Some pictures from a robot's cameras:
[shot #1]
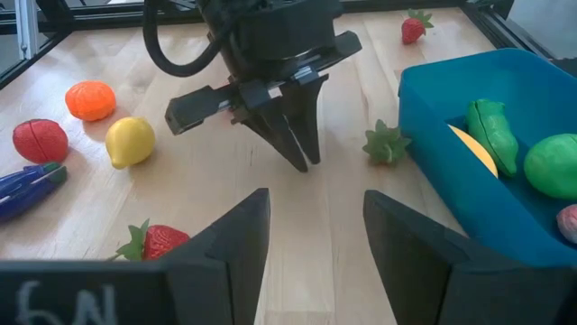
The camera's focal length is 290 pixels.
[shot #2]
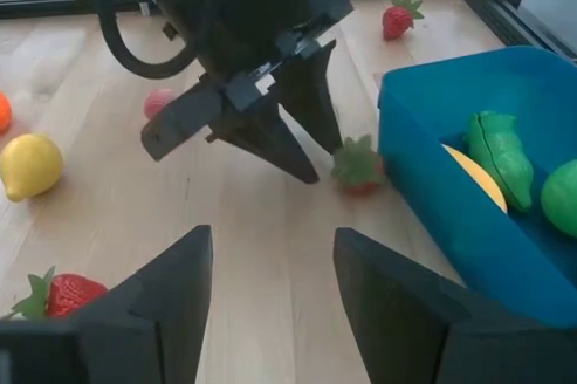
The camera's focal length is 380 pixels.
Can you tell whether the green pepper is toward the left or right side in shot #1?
right
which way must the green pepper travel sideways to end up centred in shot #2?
left
